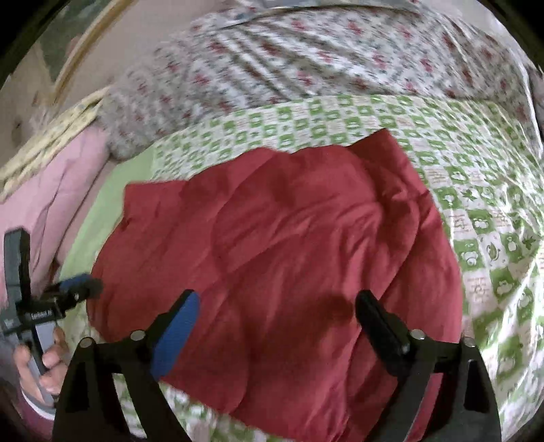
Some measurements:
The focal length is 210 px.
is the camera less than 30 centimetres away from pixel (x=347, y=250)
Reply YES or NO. YES
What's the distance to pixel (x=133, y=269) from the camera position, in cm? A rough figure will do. 21 centimetres from the camera.
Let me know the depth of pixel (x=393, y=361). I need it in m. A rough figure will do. About 0.06 metres.
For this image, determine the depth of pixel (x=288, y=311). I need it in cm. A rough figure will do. Depth: 13 centimetres.
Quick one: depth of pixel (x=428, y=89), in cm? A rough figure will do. Looks like 35 centimetres.
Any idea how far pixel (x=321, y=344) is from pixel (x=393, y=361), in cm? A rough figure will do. The distance is about 6 centimetres.
